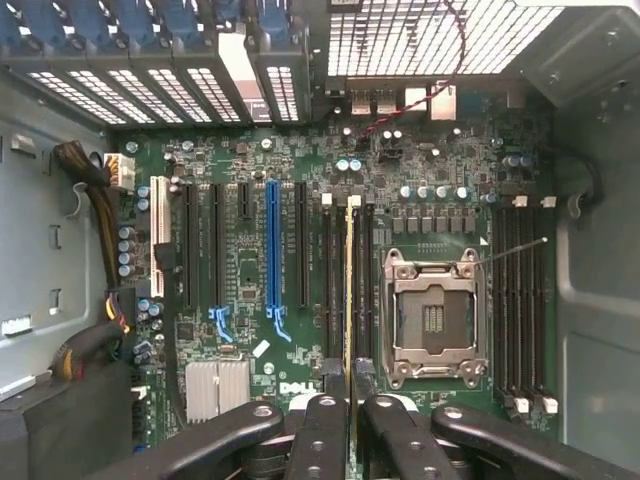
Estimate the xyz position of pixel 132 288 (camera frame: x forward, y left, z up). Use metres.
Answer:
(0.288, 0.137, -0.032)

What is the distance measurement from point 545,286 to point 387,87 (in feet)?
0.606

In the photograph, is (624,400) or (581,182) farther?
(581,182)

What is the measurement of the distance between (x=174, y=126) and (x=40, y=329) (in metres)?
0.160

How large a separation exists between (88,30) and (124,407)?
22.2cm

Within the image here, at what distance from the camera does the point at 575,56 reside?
0.203m

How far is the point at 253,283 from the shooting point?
0.955ft

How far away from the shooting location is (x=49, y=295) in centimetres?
22.7

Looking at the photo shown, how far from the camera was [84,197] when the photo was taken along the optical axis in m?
0.249

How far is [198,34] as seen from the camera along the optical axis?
0.180m

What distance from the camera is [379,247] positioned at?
0.953ft

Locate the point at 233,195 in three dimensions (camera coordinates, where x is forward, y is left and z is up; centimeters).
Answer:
(29.2, 6.3, 3.7)

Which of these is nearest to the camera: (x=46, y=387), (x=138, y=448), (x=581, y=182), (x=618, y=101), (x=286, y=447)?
(x=286, y=447)

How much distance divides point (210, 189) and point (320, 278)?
10.3 cm

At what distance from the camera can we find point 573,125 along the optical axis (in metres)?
0.267

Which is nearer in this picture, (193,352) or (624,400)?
(624,400)

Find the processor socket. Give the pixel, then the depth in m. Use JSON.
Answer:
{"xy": [435, 317], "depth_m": 0.288}

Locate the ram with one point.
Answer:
[350, 291]

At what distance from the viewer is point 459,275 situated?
11.27 inches
